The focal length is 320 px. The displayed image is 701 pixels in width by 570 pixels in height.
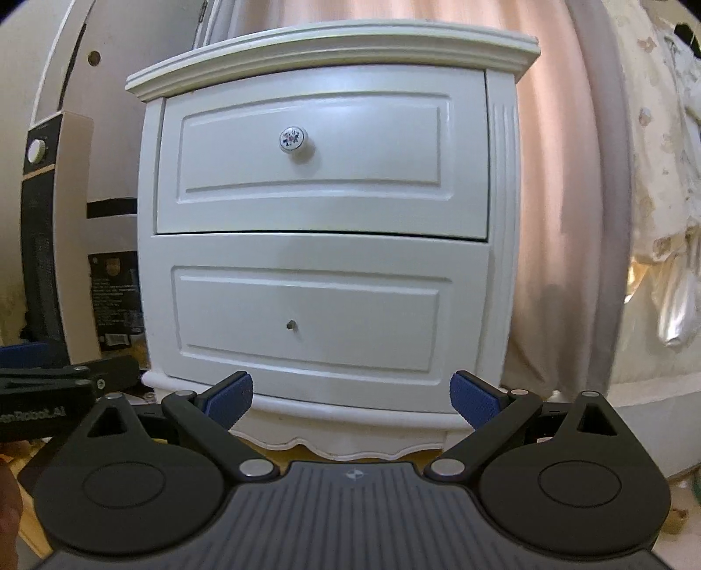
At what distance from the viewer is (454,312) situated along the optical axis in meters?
0.319

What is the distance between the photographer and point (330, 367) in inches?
13.90

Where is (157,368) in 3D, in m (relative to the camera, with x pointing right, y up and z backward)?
(-0.280, -0.102, -0.401)

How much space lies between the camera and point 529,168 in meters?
0.714

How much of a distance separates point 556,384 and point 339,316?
784 millimetres

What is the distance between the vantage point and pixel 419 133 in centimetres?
29.8

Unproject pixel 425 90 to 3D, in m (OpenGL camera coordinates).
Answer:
(0.077, 0.218, -0.286)

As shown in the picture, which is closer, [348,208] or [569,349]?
[348,208]

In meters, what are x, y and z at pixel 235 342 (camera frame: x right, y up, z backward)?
(-0.137, -0.053, -0.364)

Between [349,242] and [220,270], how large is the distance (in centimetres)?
15.3

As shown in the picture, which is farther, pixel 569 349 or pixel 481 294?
pixel 569 349

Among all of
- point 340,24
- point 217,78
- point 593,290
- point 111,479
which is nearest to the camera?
point 111,479

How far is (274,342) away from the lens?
35.6 centimetres

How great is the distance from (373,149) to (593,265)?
2.357ft

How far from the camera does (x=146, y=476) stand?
4.6 cm

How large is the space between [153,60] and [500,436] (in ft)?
3.596

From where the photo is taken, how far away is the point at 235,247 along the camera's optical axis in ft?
1.119

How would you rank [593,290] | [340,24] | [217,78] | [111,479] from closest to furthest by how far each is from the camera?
[111,479], [340,24], [217,78], [593,290]

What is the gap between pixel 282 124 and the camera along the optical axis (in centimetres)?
31.6

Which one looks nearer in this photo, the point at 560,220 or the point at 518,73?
the point at 518,73

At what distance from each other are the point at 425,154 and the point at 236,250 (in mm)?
225

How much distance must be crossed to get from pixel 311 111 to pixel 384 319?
237mm

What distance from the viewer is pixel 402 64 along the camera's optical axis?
0.930 feet
